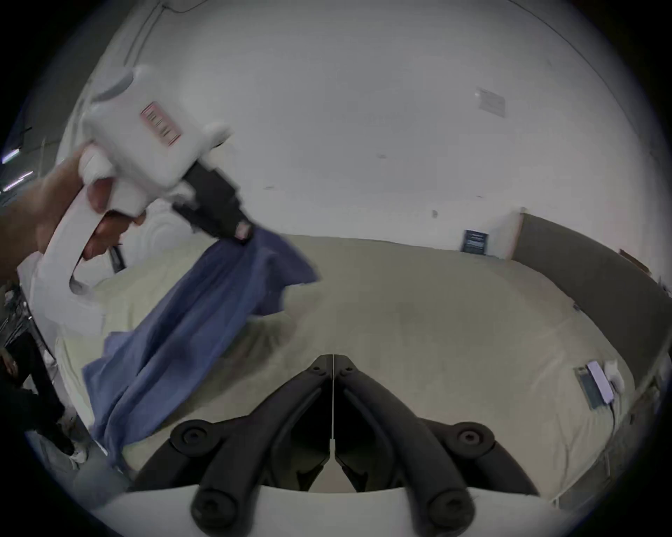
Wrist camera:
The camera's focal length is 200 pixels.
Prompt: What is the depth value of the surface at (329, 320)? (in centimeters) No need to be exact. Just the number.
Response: 43

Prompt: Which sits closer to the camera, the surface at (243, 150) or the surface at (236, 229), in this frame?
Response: surface at (236, 229)

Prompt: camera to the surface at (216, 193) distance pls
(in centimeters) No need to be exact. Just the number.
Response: 16

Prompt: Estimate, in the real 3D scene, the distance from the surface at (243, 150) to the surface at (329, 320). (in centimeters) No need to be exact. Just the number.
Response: 118

